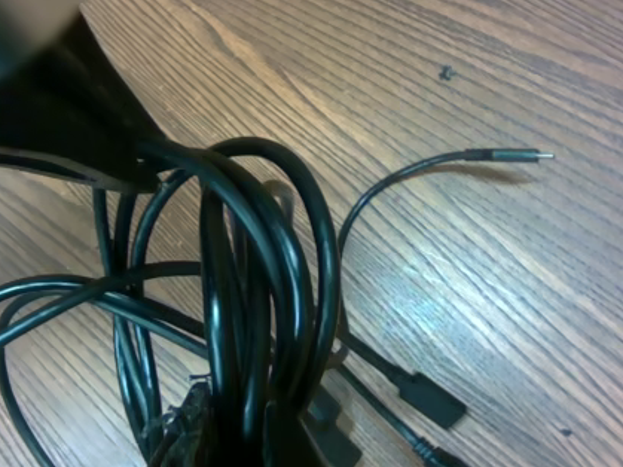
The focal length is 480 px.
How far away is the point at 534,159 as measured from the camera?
0.29 meters

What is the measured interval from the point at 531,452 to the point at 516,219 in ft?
0.41

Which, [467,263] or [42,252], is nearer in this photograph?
[467,263]

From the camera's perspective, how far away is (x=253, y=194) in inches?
4.04

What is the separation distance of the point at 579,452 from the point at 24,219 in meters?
0.37

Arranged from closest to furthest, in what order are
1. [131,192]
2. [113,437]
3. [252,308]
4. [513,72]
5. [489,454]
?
[252,308] → [131,192] → [489,454] → [113,437] → [513,72]

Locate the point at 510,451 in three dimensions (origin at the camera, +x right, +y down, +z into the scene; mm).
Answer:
(102, 113, 263)

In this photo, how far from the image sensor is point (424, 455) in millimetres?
266

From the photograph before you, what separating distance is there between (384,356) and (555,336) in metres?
0.09

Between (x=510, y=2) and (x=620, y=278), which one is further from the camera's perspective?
(x=510, y=2)

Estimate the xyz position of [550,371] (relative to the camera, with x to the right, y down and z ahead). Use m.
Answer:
(0.125, 0.072, 0.270)

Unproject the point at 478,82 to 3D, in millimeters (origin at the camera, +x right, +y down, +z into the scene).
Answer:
(101, -93, 310)

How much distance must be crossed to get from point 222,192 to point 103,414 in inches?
9.99

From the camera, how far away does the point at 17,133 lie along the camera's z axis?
0.08m

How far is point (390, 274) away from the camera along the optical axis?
0.29 m

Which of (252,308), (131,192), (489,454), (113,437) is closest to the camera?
(252,308)

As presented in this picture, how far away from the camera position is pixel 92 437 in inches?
11.37

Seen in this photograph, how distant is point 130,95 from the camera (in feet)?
0.35

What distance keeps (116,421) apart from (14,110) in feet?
0.86

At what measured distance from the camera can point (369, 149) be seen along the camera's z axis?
30.9 cm

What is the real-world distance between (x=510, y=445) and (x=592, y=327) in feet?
0.25

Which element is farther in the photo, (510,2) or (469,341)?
(510,2)

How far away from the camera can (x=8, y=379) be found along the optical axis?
0.991 feet
